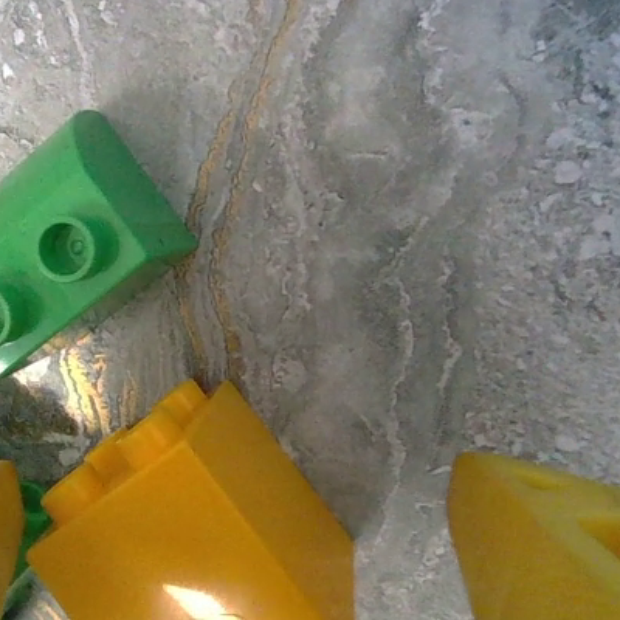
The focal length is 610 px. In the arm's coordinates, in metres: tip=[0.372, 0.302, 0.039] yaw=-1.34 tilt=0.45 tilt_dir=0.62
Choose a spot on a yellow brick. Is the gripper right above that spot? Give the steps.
Yellow brick: at (196, 552)
Spot straight below the gripper: (235, 487)
Offset right in the picture ≈ -0.004 m
Offset up in the picture ≈ -0.005 m
Picture right, in the arm's axes = (cos(yaw), sin(yaw)) = (cos(-1.34), sin(-1.34)) = (0.229, -0.973)
Picture up, in the arm's axes = (-sin(yaw), cos(yaw)) = (0.973, 0.229)
Move = offset right × picture right + offset up × picture up = -0.004 × (0.229, -0.973) + (-0.005) × (0.973, 0.229) = (-0.006, 0.003) m
New position = tip + move = (0.372, 0.302) + (-0.006, 0.003) = (0.366, 0.305) m
Distance to move = √((-0.006)² + 0.003²) = 0.007 m
Lined up (within 0.02 m)? 0.007 < 0.02, so yes
